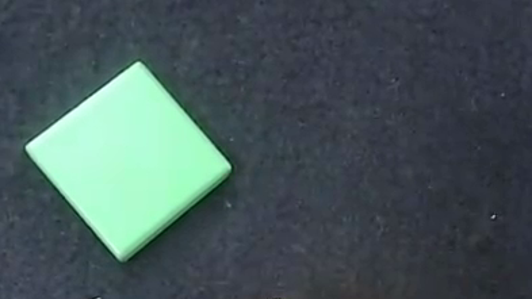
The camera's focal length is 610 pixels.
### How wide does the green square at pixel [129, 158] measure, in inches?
about 1.3 in

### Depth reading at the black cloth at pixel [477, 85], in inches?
about 6.2 in

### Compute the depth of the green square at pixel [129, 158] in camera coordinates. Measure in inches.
about 5.5 in

